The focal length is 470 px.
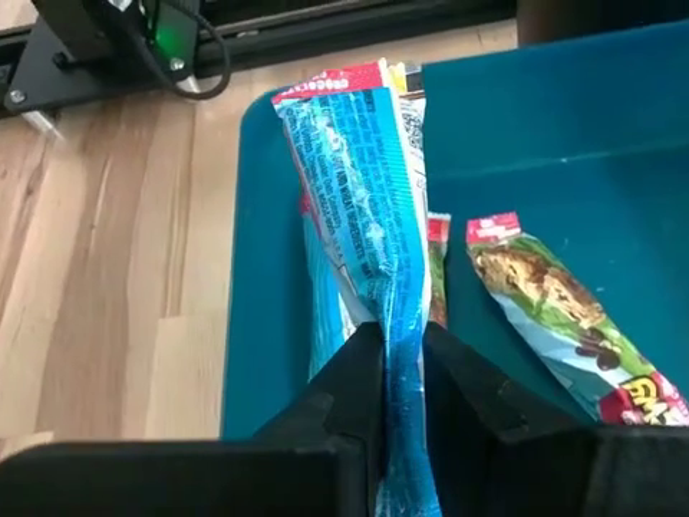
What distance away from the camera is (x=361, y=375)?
0.250 ft

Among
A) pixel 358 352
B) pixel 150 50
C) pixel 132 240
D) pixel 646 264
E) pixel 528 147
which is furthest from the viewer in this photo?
pixel 150 50

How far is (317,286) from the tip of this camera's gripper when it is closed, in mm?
87

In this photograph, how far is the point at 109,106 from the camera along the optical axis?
1.045ft

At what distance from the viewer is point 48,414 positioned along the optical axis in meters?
0.214

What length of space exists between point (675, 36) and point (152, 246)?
0.851 feet

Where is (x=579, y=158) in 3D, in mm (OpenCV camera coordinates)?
(120, -51, 235)

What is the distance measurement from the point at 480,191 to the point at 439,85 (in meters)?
0.060

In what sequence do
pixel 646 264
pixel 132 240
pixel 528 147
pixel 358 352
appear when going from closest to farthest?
pixel 358 352, pixel 646 264, pixel 528 147, pixel 132 240

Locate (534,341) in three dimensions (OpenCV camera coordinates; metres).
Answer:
(0.071, 0.031, 0.171)

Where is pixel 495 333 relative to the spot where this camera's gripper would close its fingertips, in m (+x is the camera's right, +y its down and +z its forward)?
(0.052, 0.013, 0.087)

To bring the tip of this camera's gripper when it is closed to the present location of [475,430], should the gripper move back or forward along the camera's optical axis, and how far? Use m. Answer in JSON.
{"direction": "back", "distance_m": 0.047}

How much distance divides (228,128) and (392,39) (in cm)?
12.1

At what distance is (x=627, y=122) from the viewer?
21.8 cm

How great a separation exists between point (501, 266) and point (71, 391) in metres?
0.203

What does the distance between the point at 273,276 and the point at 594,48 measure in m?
0.161

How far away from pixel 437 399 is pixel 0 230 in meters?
0.299

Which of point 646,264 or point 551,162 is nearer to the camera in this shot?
point 646,264

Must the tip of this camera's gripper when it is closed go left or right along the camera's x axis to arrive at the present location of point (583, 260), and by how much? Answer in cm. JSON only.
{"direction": "right", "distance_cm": 9.6}

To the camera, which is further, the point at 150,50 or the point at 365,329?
the point at 150,50

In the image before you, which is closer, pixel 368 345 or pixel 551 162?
pixel 368 345

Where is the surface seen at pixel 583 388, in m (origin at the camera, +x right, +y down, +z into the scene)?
(0.084, 0.046, 0.162)

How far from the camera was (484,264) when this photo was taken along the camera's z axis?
0.188 meters

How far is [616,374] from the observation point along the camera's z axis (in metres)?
0.156

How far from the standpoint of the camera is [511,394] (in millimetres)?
68

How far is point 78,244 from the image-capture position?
262mm

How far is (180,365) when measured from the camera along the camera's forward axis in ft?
0.709
